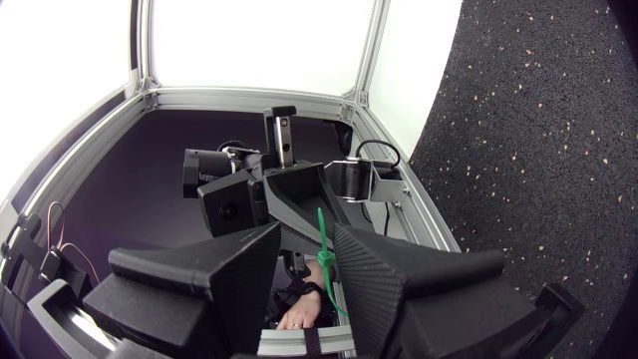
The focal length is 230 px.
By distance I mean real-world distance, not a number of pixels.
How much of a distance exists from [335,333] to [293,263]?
95 millimetres

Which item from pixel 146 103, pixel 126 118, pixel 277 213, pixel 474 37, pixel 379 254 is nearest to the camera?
pixel 379 254

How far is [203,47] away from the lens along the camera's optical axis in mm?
600

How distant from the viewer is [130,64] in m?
0.502

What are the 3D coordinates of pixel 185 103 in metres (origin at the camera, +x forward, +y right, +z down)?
(0.665, -0.419, -0.220)

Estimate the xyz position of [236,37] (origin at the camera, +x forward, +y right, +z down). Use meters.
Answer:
(0.598, -0.227, -0.409)

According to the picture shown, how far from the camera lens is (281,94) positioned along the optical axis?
2.276ft

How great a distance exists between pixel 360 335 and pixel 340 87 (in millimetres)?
751

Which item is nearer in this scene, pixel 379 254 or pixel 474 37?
pixel 379 254

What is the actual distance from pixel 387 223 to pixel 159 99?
81.3cm

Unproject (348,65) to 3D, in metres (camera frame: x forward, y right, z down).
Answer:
(0.684, 0.127, -0.338)

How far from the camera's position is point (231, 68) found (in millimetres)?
657

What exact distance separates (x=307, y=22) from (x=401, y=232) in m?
0.639

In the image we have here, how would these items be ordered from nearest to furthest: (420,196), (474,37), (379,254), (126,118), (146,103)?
(379,254), (474,37), (420,196), (126,118), (146,103)

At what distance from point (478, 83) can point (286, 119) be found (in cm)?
29.3

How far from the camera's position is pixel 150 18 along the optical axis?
0.480 metres

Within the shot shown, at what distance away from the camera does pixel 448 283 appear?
0.117 ft

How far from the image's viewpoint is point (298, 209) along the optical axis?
0.143 m

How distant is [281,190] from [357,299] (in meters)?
0.105

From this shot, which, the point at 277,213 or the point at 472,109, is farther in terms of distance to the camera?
the point at 472,109

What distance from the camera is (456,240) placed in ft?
0.941

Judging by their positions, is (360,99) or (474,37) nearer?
(474,37)

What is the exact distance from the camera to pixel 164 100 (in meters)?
0.646
